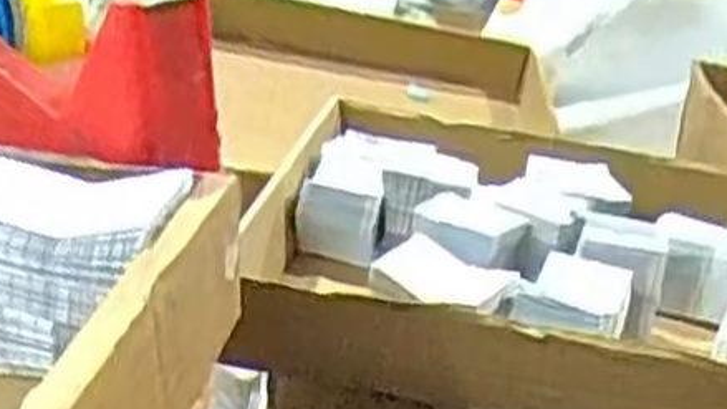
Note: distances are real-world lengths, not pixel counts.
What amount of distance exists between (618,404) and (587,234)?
137 millimetres

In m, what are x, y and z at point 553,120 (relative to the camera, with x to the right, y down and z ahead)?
(0.228, -0.101, 1.436)

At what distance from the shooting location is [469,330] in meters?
0.65

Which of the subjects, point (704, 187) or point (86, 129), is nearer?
point (86, 129)

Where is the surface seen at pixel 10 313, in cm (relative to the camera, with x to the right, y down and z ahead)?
(-10.8, 3.4, 37.7)

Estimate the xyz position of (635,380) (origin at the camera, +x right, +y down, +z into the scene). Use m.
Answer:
(0.148, 0.096, 0.645)

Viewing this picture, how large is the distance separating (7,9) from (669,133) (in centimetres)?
116.7

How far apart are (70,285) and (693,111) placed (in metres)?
0.89

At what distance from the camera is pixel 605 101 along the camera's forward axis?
55.45 inches

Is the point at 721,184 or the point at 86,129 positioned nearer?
the point at 86,129

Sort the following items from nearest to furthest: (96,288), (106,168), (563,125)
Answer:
(96,288) → (106,168) → (563,125)

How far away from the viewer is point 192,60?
17.17 inches

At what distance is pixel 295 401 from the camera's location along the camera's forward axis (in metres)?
0.77

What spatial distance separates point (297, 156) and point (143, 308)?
0.58 m

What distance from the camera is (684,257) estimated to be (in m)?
0.81

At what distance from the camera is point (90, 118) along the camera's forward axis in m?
0.44

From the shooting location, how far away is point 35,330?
37.9 centimetres

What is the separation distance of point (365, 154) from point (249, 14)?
1.398ft

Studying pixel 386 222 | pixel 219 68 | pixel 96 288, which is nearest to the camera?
pixel 96 288

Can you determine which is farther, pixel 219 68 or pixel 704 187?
pixel 219 68

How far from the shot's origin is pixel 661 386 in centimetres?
64.1

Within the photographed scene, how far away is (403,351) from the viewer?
64.9 cm

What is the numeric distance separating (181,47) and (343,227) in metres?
0.41
